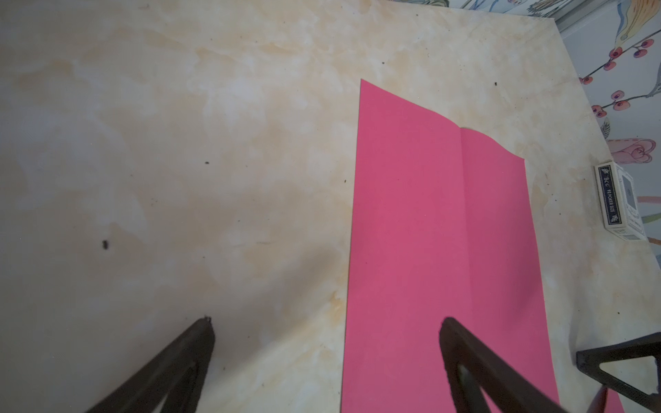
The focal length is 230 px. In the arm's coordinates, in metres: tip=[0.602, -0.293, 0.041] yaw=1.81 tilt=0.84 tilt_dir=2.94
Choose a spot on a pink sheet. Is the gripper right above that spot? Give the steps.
Pink sheet: pixel (444, 244)
Spot straight below the gripper: (306, 320)
Gap right in the picture ≈ 0.106 m
Gap up in the picture ≈ 0.041 m
Picture right, in the arm's axes = (cos(yaw), sin(yaw)) = (cos(1.81), sin(1.81)) = (-0.237, 0.972)
Picture up, in the arm's axes = (-sin(yaw), cos(yaw)) = (-0.972, -0.237)
Move = gap right × picture right + gap up × picture up = 0.106 × (-0.237, 0.972) + 0.041 × (-0.972, -0.237) = (-0.065, 0.093) m
Target = tip + move = (0.602, -0.293) + (-0.065, 0.093) = (0.537, -0.200) m
Distance to move = √((-0.065)² + 0.093²) = 0.113 m
Lined up (within 0.02 m)? 0.113 ≥ 0.02, so no
